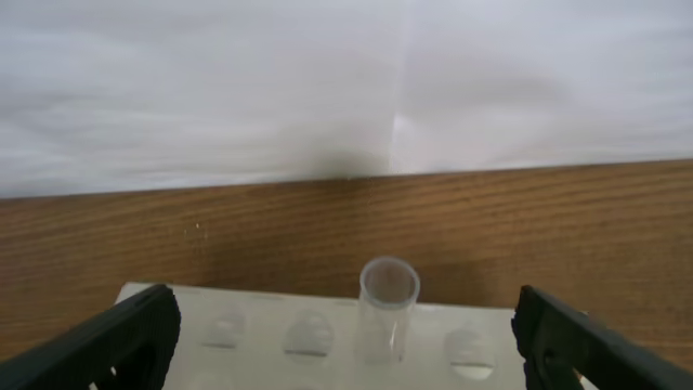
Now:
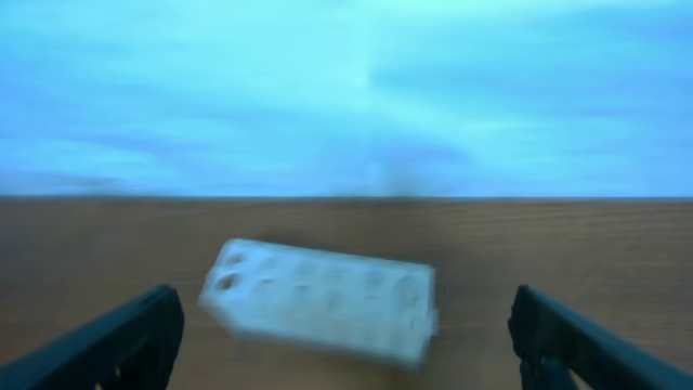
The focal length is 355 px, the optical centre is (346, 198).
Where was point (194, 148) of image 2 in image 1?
[92, 102]
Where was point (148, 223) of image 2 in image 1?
[33, 237]
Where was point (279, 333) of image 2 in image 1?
out of view
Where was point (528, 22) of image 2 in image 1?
out of view
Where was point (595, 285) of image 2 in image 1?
out of view
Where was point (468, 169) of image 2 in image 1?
[550, 118]
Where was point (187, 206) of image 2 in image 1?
[101, 204]
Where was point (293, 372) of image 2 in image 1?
out of view
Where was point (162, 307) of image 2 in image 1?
on the gripper
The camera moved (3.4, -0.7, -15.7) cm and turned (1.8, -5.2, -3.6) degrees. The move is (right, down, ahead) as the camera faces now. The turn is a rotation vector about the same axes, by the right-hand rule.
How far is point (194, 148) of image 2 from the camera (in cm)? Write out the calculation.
Match in image 1: (92, 102)
Lens distortion: small
Without the rotation = (92, 102) rotated by (-1.8, 5.2, 3.6) degrees = (145, 105)
Parallax in x = 145 − 194 = -49 px
Pixels from centre = 145 − 346 = -201 px
Depth = (focal length × move right − pixels from centre × move ahead) / parallax = (355 × 3.4 − (-201) × (-15.7)) / (-49) = (1207 − 3155.7) / (-49) = -1948.7 / (-49) = 39.8 cm
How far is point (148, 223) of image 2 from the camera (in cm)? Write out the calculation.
Match in image 1: (33, 237)
Lens distortion: small
Without the rotation = (33, 237) rotated by (-1.8, 5.2, 3.6) degrees = (83, 228)
Parallax in x = 83 − 148 = -65 px
Pixels from centre = 83 − 346 = -263 px
Depth = (focal length × move right − pixels from centre × move ahead) / parallax = (355 × 3.4 − (-263) × (-15.7)) / (-65) = (1207 − 4129.1) / (-65) = -2922.1 / (-65) = 45.0 cm
